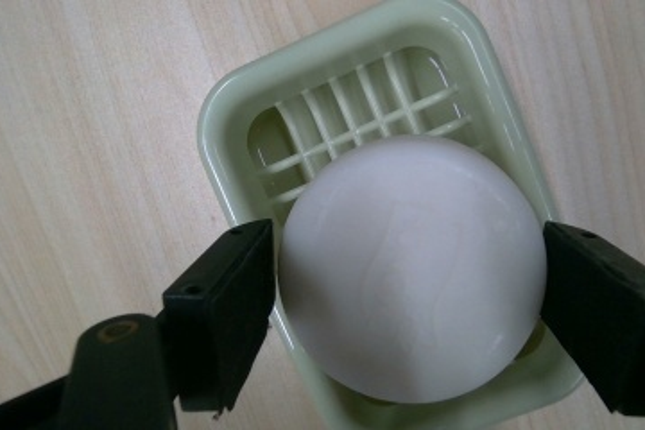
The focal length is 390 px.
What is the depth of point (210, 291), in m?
0.064
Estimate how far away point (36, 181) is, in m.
0.145
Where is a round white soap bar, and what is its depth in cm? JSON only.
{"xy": [412, 267], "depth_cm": 7.4}
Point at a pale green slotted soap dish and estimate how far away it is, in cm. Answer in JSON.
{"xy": [395, 74], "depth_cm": 12.0}
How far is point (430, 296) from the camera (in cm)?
7.4
